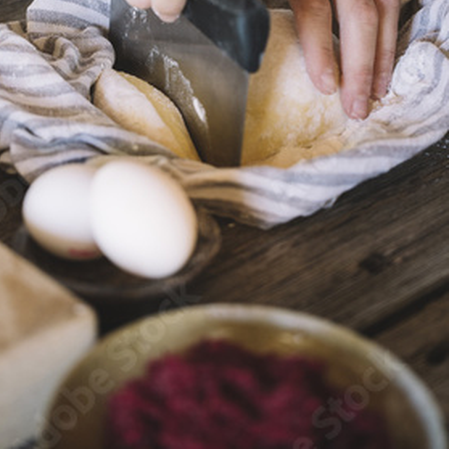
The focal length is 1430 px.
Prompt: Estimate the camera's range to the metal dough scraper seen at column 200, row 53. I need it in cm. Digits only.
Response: 71.1

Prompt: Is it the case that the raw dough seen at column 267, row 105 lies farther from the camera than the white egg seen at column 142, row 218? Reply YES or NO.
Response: YES.

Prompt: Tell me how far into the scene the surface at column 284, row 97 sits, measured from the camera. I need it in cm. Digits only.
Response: 73.0

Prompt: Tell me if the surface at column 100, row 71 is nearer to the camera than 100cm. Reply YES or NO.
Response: YES.

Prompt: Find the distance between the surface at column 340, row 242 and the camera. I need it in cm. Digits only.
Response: 65.1

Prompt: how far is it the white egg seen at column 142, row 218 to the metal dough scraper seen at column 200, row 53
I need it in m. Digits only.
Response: 0.130

